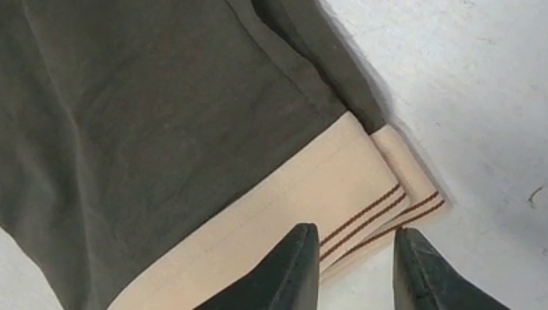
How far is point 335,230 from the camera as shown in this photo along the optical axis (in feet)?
0.641

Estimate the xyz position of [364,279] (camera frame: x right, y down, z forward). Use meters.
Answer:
(0.033, 0.045, 0.212)

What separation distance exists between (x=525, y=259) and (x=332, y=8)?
0.103 m

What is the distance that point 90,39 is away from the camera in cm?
20.5

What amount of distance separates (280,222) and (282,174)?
0.053ft

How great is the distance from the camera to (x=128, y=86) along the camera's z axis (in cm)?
20.5

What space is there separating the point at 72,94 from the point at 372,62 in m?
0.100

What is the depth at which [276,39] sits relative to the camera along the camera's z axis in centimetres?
19.1

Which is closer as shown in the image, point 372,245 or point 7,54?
point 372,245

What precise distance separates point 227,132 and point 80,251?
8.4 cm

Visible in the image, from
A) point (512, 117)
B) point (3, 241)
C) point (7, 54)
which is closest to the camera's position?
point (512, 117)

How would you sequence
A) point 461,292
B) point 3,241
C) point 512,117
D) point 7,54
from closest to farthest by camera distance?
1. point 461,292
2. point 512,117
3. point 7,54
4. point 3,241

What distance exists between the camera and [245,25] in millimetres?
192

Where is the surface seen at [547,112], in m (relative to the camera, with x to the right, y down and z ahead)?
(0.082, -0.013, 0.171)

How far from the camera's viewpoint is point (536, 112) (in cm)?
17.2

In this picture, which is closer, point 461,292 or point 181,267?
point 461,292

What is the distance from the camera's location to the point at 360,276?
0.697ft

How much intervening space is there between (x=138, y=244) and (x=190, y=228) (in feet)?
0.067

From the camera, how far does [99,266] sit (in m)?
0.223

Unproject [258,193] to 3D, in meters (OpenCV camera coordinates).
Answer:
(-0.004, 0.013, 0.198)

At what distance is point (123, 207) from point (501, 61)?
13.3cm

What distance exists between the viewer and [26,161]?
0.243 metres
